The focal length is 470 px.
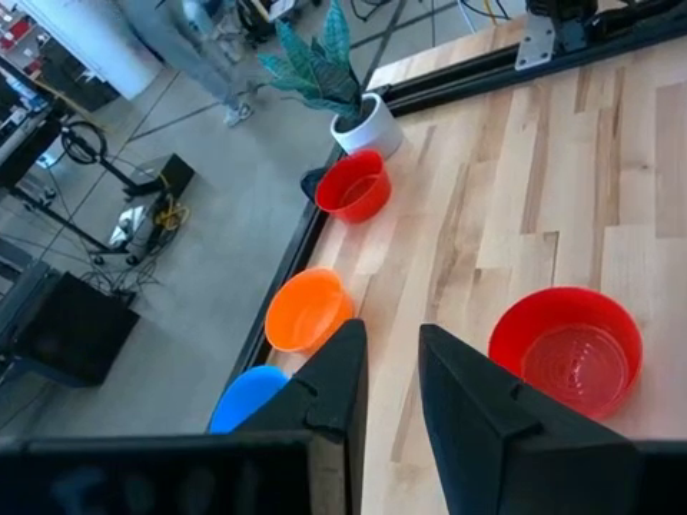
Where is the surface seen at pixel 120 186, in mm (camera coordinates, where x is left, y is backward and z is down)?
(1902, -3991, -605)

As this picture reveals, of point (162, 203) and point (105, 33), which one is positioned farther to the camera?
point (105, 33)

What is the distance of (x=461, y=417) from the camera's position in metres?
0.074

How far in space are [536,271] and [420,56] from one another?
0.566m

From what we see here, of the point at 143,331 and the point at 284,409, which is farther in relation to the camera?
the point at 143,331

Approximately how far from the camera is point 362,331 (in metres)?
0.102

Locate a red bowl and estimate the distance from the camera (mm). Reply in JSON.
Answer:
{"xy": [564, 351], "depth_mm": 412}

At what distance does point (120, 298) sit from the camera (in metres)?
2.983

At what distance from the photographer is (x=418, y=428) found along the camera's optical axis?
45.3 centimetres

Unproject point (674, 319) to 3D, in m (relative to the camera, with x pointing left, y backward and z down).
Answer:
(-0.277, -0.377, 0.052)

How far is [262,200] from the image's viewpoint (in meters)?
2.835

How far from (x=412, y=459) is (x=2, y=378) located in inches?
126.34

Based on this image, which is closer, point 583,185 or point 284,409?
point 284,409

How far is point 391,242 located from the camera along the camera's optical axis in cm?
63.1

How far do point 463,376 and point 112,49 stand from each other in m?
6.404

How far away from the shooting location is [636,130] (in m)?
0.507

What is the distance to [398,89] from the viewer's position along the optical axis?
83.0cm

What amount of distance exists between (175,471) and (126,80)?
21.384 feet
